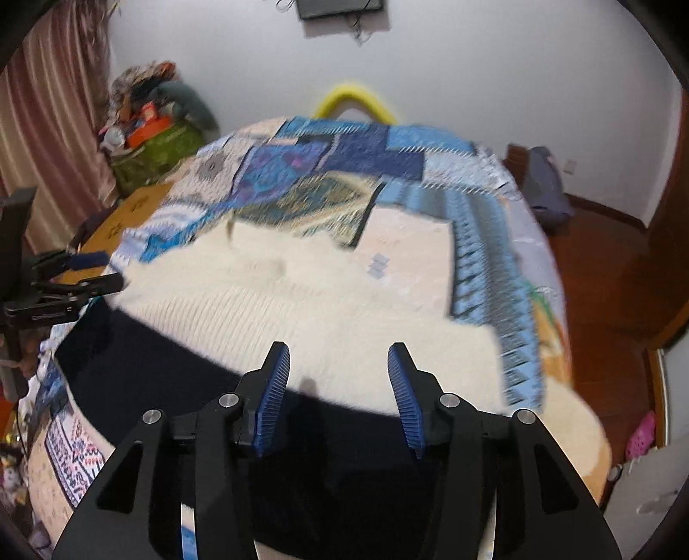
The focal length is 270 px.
Along the viewing direction, how far away is the green bag at (159, 151)? A rough figure will do.
It's 44 inches away.
Along the viewing direction, how far away is the point at (218, 199)? A rough figure will do.
It's 21 inches away.
Along the viewing direction, how far away is the point at (260, 226)? A rough figure will do.
It's 11 inches away.
Along the viewing direction, how far away is the point at (302, 273)? A rough figure will do.
It's 8 inches away.
Along the viewing direction, how far away is the point at (429, 388)? A rough figure will do.
It's 3 inches away.
